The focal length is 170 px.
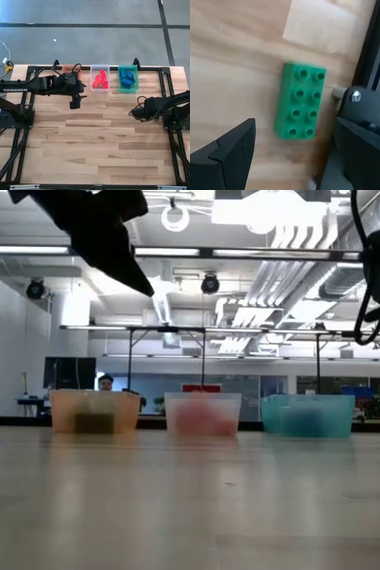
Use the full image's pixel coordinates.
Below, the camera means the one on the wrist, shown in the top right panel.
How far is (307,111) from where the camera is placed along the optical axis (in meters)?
0.147

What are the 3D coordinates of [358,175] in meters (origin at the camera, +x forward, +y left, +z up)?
(0.079, -0.034, -0.037)

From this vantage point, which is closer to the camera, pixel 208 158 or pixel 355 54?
pixel 208 158

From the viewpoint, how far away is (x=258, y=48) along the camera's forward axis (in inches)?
5.48

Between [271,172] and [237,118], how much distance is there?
2.65 inches

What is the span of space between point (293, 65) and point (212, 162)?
0.326 ft

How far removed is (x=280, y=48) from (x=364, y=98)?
0.295 ft

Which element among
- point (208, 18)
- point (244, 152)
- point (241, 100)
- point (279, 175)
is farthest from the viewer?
point (279, 175)

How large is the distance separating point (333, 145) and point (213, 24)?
6.12 inches

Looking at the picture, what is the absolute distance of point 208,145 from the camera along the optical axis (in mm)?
69

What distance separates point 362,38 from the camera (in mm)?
178

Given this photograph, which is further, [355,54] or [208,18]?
[355,54]

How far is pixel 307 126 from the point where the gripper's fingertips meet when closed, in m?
0.043

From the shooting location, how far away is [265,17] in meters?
0.136

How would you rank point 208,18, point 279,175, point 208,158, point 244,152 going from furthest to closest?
point 279,175 → point 208,18 → point 244,152 → point 208,158

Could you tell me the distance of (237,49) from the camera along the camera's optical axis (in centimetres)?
13.3

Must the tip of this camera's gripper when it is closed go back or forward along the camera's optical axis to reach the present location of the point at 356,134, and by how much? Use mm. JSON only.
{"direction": "back", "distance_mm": 30}

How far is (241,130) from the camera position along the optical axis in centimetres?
8.5

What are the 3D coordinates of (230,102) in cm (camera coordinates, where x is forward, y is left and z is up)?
(13.9, 4.5, -0.6)

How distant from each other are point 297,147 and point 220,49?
0.116 meters

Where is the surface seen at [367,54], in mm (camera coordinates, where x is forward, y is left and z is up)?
(178, -85, 42)

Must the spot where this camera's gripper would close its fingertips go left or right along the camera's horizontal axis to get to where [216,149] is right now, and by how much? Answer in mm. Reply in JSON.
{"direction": "left", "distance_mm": 34}

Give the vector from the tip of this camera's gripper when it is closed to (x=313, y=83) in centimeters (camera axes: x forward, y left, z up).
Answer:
(3.6, -1.6, 2.9)

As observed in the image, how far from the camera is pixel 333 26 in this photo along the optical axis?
0.531 ft

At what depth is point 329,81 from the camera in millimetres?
172

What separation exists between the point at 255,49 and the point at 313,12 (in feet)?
0.204
